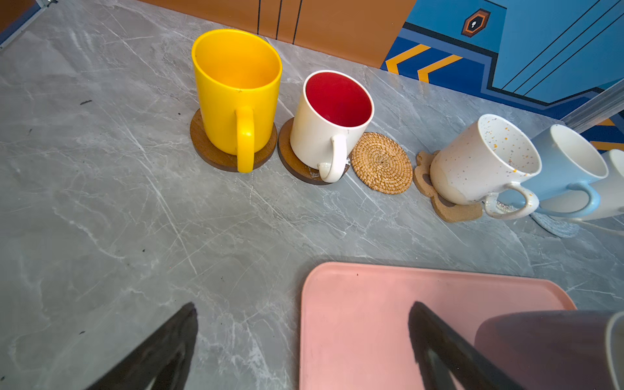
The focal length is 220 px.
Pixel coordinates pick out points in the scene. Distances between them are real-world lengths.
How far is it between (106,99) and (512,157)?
0.54m

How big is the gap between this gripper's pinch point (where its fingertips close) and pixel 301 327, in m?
0.13

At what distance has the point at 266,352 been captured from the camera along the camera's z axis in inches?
7.85

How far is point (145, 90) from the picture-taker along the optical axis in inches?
11.63

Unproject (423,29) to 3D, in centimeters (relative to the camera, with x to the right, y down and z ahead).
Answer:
(23.9, -30.1, 43.8)

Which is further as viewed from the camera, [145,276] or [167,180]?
[167,180]

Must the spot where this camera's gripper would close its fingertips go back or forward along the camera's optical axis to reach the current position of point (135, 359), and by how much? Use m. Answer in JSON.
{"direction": "back", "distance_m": 0.029}

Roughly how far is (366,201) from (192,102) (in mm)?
274

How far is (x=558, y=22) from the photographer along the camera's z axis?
42.7 centimetres

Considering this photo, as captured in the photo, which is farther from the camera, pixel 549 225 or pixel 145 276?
pixel 549 225

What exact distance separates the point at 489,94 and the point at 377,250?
1.846 feet

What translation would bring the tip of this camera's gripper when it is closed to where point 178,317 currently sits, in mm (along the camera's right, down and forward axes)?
(-47, -6, -11)

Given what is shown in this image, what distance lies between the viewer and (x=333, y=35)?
1.467 ft

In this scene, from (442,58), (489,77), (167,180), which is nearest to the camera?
(167,180)

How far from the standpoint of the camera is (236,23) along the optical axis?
1.410 ft

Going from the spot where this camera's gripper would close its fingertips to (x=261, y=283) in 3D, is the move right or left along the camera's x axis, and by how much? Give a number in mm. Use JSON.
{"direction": "left", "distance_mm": 43}

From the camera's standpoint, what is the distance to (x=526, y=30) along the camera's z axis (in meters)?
0.44

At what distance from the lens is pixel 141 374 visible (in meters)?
0.06

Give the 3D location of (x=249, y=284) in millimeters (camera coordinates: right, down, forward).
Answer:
(-55, 88, 221)

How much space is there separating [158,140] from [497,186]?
1.385ft

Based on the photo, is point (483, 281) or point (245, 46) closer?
point (245, 46)

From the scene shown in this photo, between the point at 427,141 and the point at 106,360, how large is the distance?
490 millimetres

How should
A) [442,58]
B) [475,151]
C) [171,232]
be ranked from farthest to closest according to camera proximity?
[442,58], [475,151], [171,232]

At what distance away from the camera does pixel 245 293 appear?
21.7 cm

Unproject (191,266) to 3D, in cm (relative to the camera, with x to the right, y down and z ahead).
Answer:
(-11.1, 6.9, 21.6)

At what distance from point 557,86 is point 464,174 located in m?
0.54

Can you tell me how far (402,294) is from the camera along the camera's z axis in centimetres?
25.3
